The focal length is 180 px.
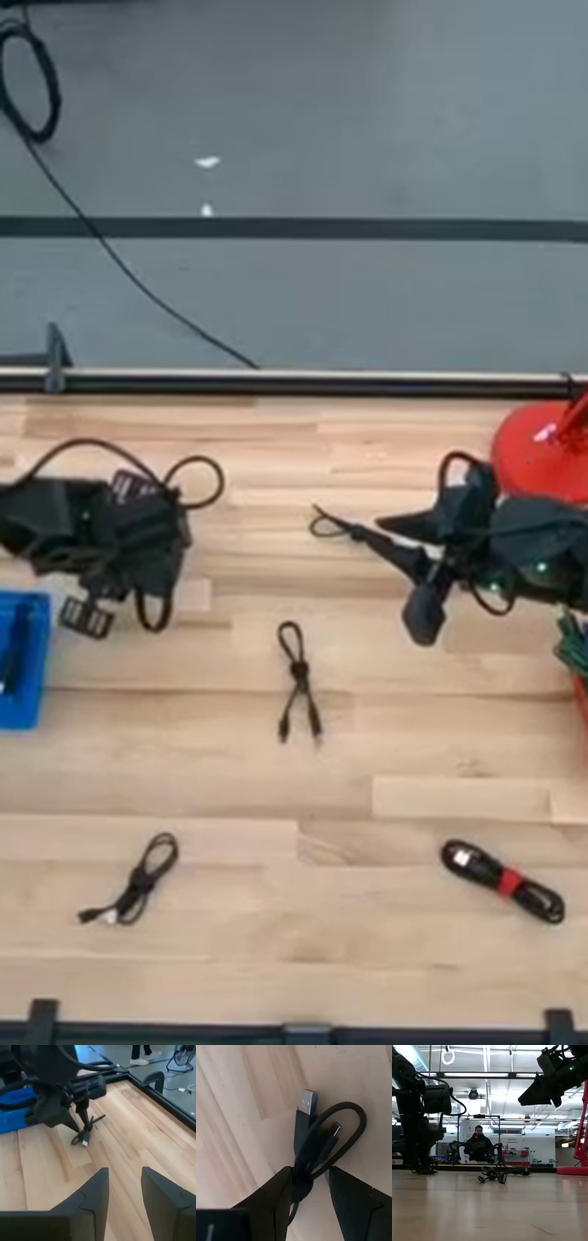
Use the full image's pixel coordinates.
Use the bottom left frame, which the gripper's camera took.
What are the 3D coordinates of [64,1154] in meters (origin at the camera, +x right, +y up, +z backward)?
(-0.072, -0.024, -0.386)

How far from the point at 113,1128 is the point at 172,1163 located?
6.51 inches

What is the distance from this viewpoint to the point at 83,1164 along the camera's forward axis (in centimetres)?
36.2

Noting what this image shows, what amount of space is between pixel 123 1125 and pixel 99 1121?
65mm

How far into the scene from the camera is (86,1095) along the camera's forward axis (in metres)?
0.339

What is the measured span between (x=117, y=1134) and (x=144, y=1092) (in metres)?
0.219

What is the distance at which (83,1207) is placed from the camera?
0.059 meters

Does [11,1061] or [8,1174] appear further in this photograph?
[11,1061]

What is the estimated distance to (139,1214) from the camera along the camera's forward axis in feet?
0.906

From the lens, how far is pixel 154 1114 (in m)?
0.466

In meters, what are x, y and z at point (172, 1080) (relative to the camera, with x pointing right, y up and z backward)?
(1.084, 0.909, -2.483)

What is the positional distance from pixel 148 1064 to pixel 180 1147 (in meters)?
3.001

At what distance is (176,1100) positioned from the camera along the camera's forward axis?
208.6cm

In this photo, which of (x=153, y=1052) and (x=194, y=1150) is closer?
(x=194, y=1150)

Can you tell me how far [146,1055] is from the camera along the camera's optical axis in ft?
10.742

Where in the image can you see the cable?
(84, 1132)

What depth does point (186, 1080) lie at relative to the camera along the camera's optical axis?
2.438 meters

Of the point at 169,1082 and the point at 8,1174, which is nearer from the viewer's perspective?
the point at 8,1174
